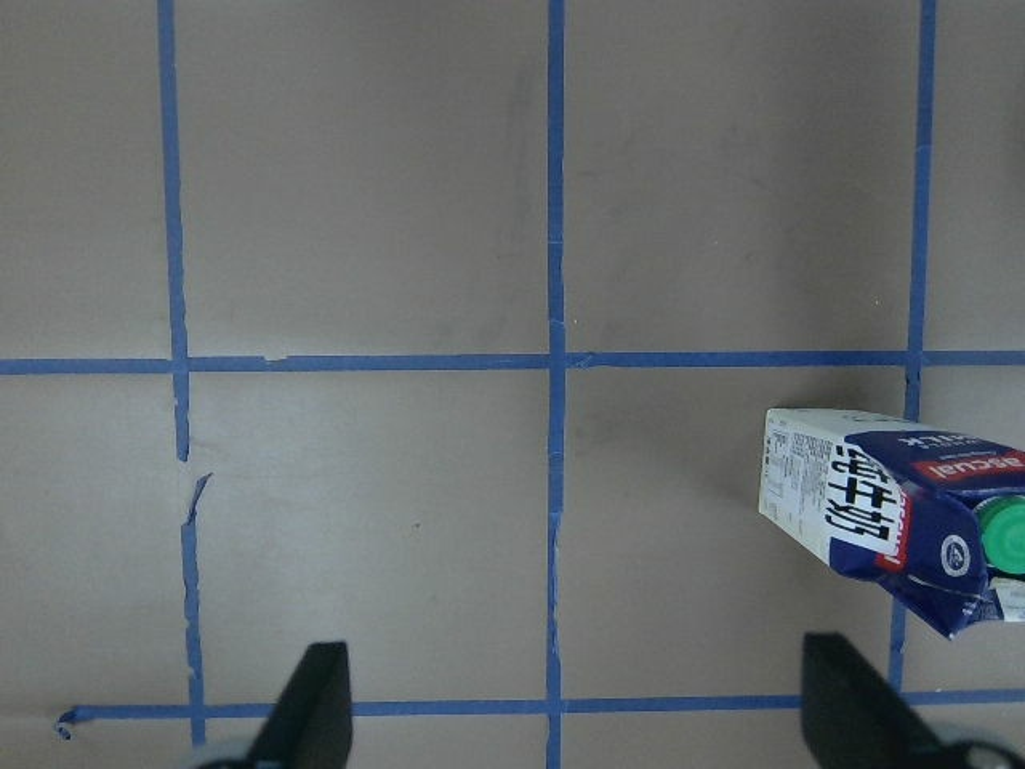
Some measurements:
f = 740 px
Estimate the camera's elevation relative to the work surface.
48.5 centimetres.
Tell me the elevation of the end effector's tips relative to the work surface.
33.3 centimetres.
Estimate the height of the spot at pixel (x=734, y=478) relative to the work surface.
0.0 centimetres.
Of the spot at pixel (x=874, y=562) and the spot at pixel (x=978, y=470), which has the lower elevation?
The spot at pixel (x=874, y=562).
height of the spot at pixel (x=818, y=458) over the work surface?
8.3 centimetres.
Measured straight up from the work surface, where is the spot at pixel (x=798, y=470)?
6.0 centimetres.
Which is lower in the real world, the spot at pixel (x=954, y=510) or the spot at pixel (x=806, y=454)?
The spot at pixel (x=806, y=454).
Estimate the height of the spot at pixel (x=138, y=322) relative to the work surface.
0.0 centimetres.
